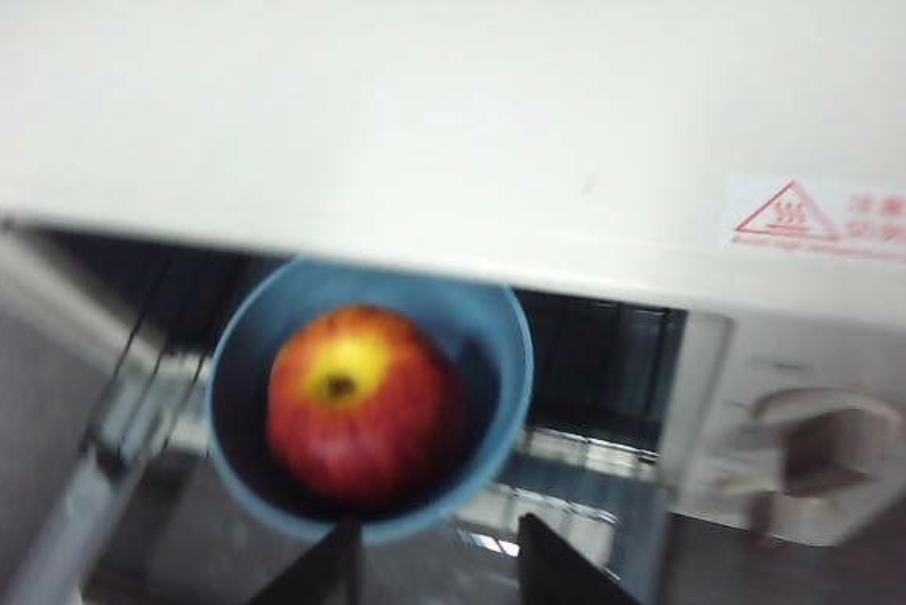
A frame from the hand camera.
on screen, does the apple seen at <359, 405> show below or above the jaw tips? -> The apple seen at <359, 405> appears above the jaw tips in the frame.
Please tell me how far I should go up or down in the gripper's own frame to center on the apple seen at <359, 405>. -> Go 2.1 cm down.
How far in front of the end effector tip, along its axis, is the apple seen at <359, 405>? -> Still 10.5 cm.
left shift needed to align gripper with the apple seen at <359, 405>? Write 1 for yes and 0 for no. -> 1
